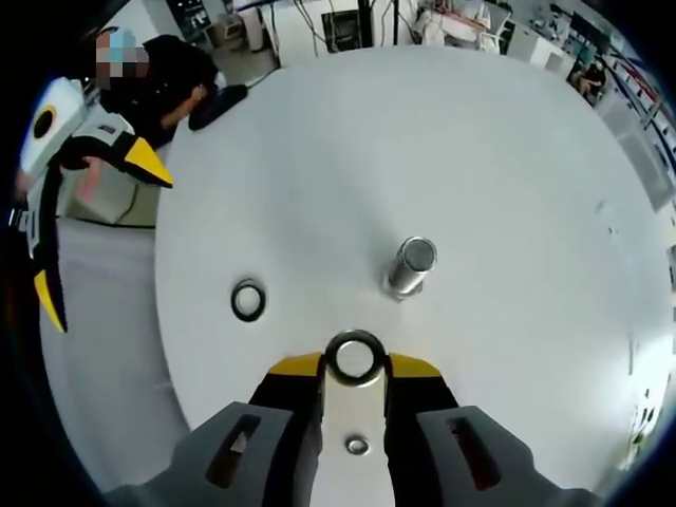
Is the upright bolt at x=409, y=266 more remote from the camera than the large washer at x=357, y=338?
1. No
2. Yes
1
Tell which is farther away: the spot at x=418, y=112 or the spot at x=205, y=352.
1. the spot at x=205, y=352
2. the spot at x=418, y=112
2
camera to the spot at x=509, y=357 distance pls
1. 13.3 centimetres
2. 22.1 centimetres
1
